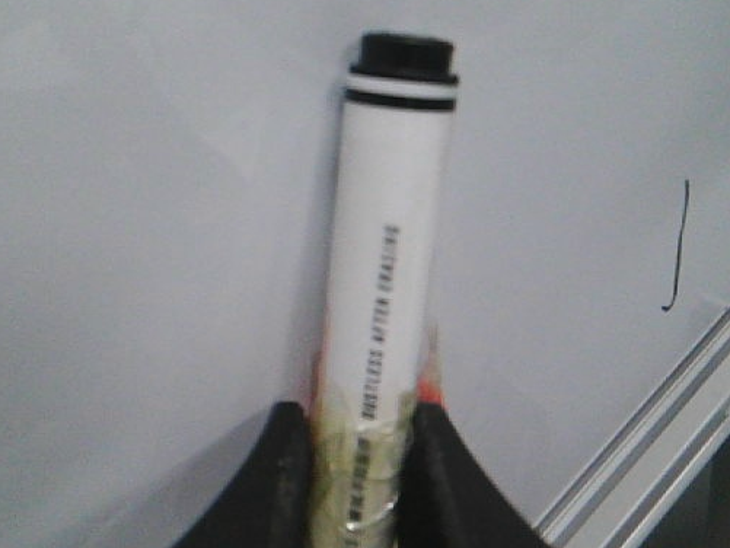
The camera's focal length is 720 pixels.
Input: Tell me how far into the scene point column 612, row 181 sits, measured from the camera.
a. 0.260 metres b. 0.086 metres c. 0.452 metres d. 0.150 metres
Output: d
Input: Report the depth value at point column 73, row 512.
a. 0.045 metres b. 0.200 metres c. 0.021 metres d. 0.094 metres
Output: d
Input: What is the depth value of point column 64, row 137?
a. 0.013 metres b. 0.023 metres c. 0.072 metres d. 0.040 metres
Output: c
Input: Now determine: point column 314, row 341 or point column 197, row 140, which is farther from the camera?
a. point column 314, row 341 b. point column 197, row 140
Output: a
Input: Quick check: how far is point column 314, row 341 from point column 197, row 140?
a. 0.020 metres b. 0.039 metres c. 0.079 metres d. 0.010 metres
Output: b
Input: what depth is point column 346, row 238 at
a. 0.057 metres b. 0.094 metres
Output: b
